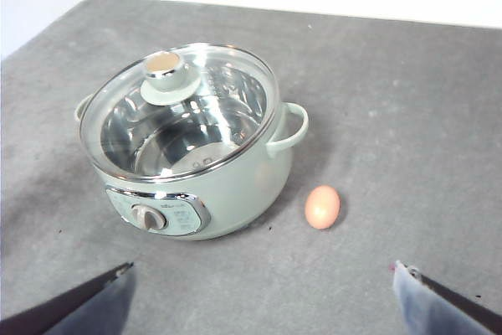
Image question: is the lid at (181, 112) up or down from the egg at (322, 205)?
Up.
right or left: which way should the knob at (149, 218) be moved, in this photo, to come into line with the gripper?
Right.
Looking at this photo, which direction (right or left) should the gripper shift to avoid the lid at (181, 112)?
Right.
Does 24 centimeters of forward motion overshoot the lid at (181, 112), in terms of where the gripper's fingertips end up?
No.
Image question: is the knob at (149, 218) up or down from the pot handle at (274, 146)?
Down.
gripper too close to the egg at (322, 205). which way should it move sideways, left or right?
Left.
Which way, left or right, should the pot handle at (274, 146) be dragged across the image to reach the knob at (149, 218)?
Left.
